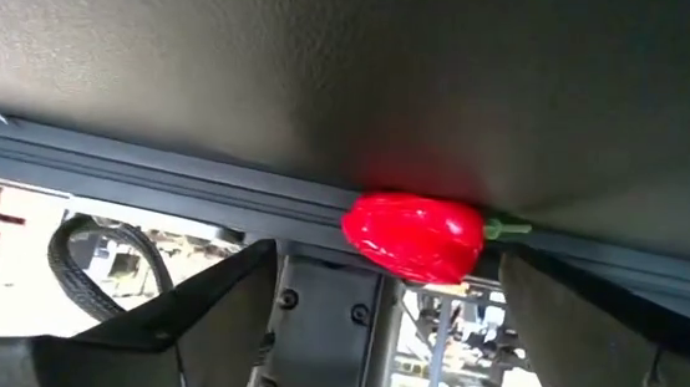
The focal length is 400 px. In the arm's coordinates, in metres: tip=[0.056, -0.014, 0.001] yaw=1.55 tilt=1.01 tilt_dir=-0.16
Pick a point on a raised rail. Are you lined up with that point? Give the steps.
Raised rail: pixel (199, 178)
Spot straight below the gripper: (398, 205)
Error right in the image ≈ -0.066 m
Error up in the image ≈ -0.021 m (measured in the arm's xy plane; from this camera angle, the point appears above the landing spot)
Image right, in the arm's axes = (cos(yaw), sin(yaw)) = (cos(1.55), sin(1.55)) = (0.021, 1.000)
Image up, in the arm's axes = (-sin(yaw), cos(yaw)) = (-1.000, 0.021)
Move = error right · image right + error up · image up = -0.066 · (0.021, 1.000) + (-0.021) · (-1.000, 0.021) = (0.020, -0.066) m
Goal = tip + move = (0.056, -0.014) + (0.020, -0.066) = (0.076, -0.080) m
Distance to move = √(0.020² + (-0.066)²) = 0.069 m
Lined up (within 0.02 m)? 0.069 ≥ 0.02, so no
